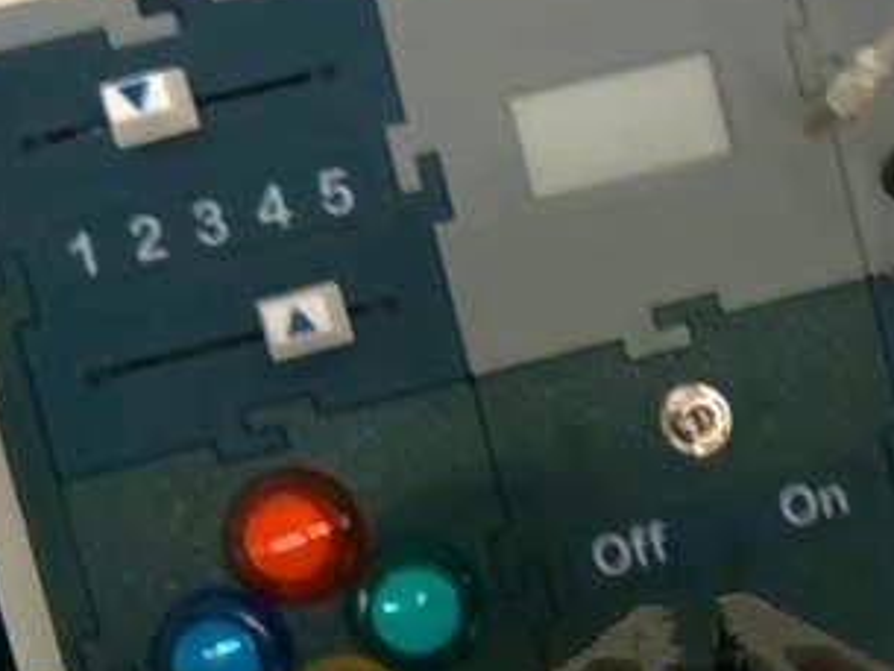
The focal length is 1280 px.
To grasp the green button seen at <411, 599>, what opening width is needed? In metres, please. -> 0.023
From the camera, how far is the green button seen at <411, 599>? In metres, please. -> 0.293
